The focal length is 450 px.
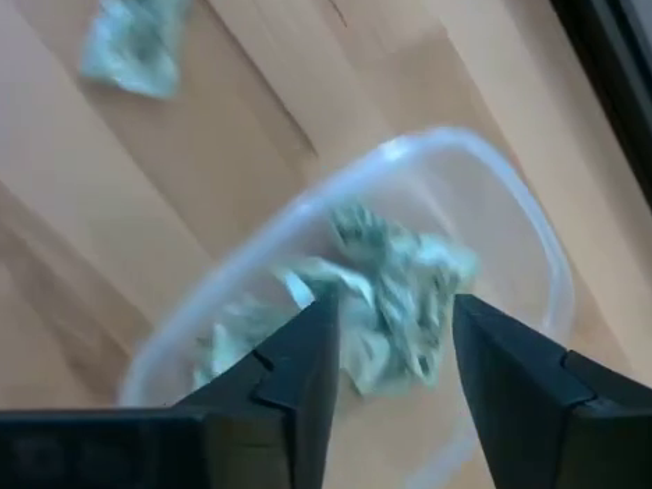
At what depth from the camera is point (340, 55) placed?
17.5cm

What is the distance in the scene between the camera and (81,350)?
0.545 feet

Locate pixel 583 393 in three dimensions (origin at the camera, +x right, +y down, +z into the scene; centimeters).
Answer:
(3.6, 2.1, 6.1)

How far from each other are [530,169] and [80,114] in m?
0.179

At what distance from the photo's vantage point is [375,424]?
185 millimetres

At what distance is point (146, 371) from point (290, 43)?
0.132m

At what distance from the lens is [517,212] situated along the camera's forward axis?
0.196 meters

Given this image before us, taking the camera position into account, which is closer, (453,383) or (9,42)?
(9,42)

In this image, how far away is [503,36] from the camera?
7.43 inches

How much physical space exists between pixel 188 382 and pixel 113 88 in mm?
108

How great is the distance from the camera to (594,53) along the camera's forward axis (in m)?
0.193

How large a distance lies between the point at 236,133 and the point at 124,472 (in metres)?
0.147

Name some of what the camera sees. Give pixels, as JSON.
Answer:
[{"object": "clear bin", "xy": [507, 237]}]

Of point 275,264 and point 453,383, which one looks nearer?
point 275,264

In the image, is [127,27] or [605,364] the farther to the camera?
[605,364]

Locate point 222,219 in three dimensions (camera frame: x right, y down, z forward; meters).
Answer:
(-0.038, -0.009, 0.172)

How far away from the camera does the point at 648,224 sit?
213 millimetres

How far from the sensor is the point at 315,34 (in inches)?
6.80
